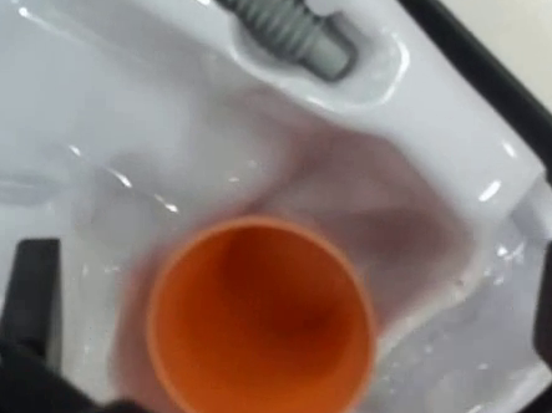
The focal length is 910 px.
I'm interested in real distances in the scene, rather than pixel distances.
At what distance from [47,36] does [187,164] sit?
44mm

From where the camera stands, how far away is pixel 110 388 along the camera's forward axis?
0.182m

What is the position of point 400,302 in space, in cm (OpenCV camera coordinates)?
(2.5, 2.0, 20.0)

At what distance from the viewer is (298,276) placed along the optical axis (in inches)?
7.76

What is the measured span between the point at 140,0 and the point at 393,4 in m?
0.049

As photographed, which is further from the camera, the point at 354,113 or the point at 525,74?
the point at 525,74

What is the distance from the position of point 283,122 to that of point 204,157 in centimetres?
2.5

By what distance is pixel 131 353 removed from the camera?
0.186 meters

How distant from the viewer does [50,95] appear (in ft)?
0.678

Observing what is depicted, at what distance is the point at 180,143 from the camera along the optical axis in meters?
0.211

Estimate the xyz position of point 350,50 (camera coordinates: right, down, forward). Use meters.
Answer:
(0.014, -0.031, 0.182)

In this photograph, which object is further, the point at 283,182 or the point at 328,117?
the point at 283,182

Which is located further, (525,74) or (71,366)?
(525,74)

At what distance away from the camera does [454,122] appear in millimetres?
180

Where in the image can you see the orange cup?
(263, 330)

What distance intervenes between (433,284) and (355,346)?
0.068 ft

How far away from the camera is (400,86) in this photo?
0.179 metres

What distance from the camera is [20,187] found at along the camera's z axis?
0.652ft
